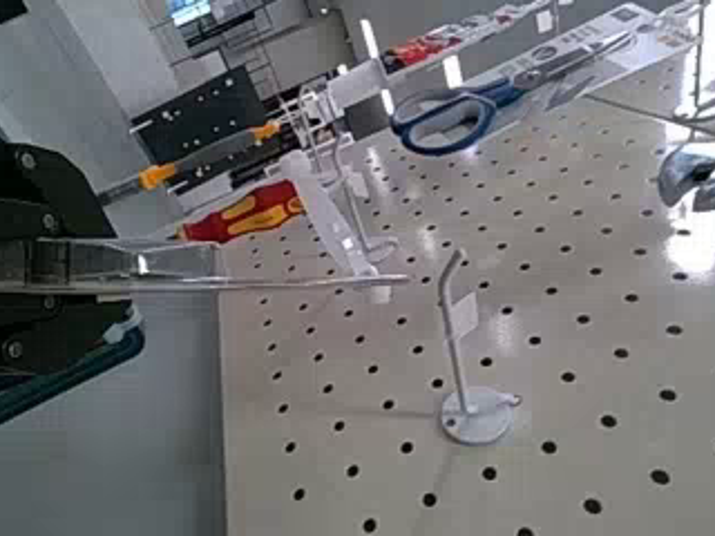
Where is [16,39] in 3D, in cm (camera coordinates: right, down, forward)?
(-217.3, -146.7, 294.0)

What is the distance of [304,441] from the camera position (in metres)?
0.260

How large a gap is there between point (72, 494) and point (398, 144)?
1.449ft

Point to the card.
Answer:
[331, 222]

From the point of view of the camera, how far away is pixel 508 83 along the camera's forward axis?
1.115 feet

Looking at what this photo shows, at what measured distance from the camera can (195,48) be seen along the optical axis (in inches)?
223.73

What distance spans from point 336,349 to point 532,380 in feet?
0.393

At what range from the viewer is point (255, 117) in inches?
175.04

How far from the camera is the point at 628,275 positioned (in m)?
0.285

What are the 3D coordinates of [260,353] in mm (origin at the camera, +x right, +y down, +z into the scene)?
(-67, 60, 330)

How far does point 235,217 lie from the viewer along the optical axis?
334mm

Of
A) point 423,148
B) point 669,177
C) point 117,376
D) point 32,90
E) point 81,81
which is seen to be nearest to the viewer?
point 669,177

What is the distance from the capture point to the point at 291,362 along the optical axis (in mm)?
313

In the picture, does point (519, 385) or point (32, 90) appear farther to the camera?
point (32, 90)

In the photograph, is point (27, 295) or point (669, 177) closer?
point (27, 295)

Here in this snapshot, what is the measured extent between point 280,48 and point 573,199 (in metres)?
6.309

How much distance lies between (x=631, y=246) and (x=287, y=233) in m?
0.282

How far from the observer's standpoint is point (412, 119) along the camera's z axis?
33.7 centimetres
